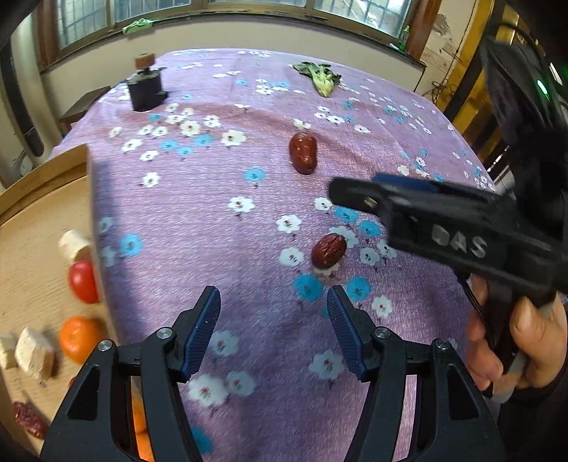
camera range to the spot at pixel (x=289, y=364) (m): 0.127
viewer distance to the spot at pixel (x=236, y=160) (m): 0.216
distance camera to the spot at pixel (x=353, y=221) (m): 0.195
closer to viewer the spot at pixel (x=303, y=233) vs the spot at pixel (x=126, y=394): spot at pixel (x=126, y=394)
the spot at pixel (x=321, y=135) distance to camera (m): 0.234
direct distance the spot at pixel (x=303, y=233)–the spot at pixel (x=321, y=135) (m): 0.130
